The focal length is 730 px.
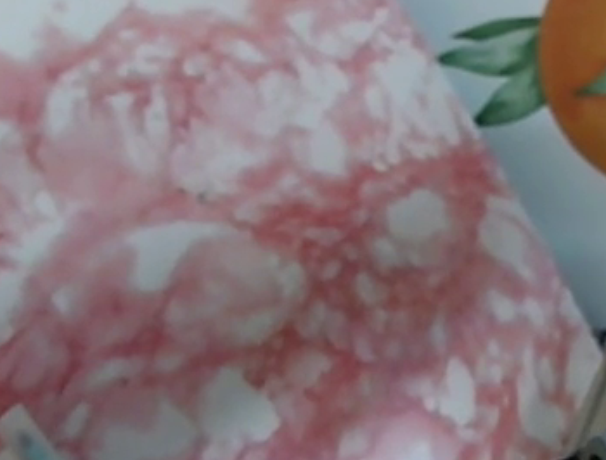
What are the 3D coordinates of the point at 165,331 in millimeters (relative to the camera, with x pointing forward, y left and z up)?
(340, 65, -47)

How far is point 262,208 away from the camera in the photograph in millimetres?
423

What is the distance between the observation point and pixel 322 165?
47.9 centimetres

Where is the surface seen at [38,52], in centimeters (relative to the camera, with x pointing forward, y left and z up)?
(35.3, 13.7, 9.2)

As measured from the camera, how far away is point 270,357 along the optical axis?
380 mm

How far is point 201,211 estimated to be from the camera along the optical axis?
389mm

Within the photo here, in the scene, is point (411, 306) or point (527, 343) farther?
point (527, 343)

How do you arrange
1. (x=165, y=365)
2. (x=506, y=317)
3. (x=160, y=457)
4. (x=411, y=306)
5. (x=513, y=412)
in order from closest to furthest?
(x=160, y=457)
(x=165, y=365)
(x=411, y=306)
(x=513, y=412)
(x=506, y=317)

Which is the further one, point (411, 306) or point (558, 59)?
point (558, 59)

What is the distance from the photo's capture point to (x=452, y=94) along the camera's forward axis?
26.04 inches

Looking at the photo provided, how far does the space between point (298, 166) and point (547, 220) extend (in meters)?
0.367

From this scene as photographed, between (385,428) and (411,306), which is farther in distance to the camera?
(411,306)

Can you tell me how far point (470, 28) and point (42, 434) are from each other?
0.581 meters

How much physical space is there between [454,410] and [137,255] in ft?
0.781

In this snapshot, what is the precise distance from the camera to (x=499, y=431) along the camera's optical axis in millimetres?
492

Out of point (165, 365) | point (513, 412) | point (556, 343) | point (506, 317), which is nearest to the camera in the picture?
point (165, 365)

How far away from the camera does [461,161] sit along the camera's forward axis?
619 mm

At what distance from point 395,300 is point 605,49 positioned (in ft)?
1.146

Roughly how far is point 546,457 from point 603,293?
25.5 centimetres

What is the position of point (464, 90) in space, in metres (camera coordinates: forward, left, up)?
(0.729, -0.162, 0.143)

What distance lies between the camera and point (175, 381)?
13.08 inches

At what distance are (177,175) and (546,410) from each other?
0.350 m

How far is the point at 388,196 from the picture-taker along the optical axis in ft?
1.696
